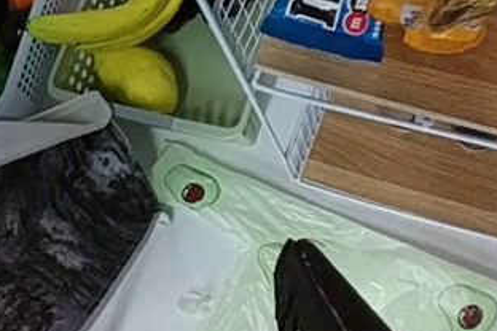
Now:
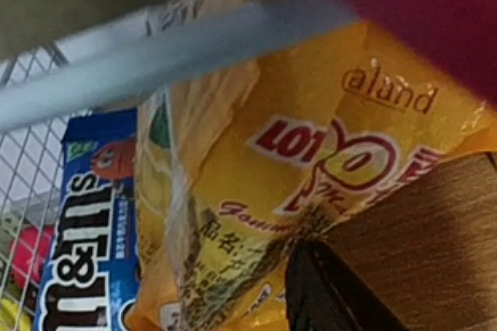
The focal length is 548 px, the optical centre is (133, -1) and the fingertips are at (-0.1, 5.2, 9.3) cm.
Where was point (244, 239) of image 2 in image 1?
out of view
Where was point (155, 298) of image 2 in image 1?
out of view
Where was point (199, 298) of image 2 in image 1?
[456, 9]
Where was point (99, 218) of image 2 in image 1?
out of view
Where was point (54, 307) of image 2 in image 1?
out of view
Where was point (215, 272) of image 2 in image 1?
[483, 0]
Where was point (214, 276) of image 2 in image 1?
[481, 1]
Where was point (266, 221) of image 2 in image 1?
out of view
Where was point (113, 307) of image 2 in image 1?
out of view
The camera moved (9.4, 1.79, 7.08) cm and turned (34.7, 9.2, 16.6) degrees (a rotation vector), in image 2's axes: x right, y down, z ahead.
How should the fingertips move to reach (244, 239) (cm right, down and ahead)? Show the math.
In image 1: out of view, so can't triangulate
Estimated depth: about 9.5 cm
Right of the camera: about 2.1 cm
Down from the camera: about 4.5 cm
Offset = (right, down, depth) - fingertips = (2.1, 4.5, 9.5) - (-0.1, 5.2, 9.3) = (2.2, -0.7, 0.2) cm
If I closed now, would that point be between the fingertips? maybe
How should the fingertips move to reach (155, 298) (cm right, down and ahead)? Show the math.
In image 1: out of view, so can't triangulate
Estimated depth: about 14.5 cm
Right of the camera: about 0.6 cm
Down from the camera: about 8.8 cm
Offset = (right, down, depth) - fingertips = (0.6, 8.8, 14.5) - (-0.1, 5.2, 9.3) = (0.7, 3.6, 5.2) cm
If I closed now, would that point be between the fingertips? no
